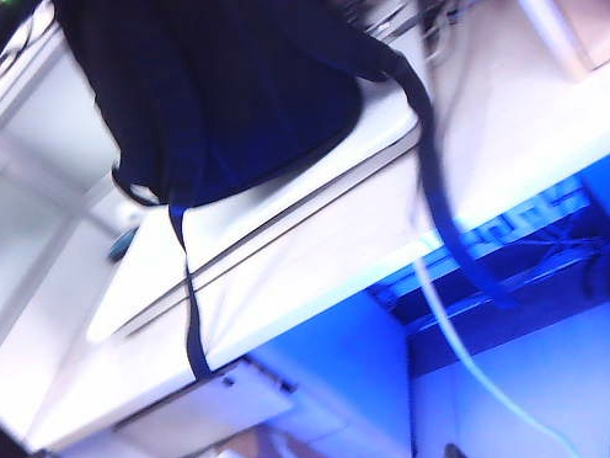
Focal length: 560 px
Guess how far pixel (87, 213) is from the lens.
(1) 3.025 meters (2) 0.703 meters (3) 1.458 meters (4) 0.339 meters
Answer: 3
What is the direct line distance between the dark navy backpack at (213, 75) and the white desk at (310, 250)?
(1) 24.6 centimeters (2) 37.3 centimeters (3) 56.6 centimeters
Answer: 1
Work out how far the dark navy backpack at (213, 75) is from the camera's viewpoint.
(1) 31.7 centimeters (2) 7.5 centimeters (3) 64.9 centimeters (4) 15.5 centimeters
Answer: 3
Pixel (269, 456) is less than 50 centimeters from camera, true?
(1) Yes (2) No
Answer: 2
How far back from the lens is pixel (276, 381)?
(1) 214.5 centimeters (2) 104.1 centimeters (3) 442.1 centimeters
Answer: 2
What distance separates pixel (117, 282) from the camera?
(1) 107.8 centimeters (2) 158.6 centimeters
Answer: 1
